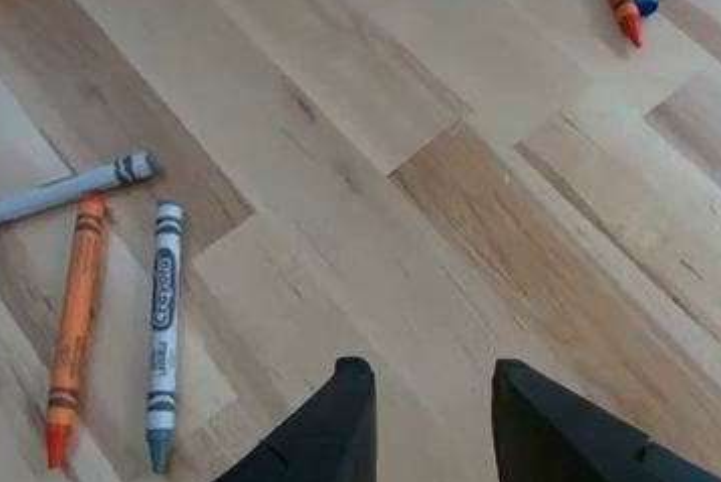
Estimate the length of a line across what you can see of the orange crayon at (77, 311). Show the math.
True span ≈ 9.2 cm
Edges: (53, 467), (96, 196)
Span in the image = √((96 - 53)² + (467 - 196)²) = 274 px
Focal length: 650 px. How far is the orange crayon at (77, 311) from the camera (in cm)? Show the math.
Distance from the camera = focal length × true span / span in the image = 650 × 9.2 / 274 = 21.8 cm
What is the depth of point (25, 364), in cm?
21.6
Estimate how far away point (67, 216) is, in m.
0.235
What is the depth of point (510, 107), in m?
0.249
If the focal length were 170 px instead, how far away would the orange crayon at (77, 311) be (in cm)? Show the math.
Distance from the camera = focal length × true span / span in the image = 170 × 9.2 / 274 = 5.7 cm
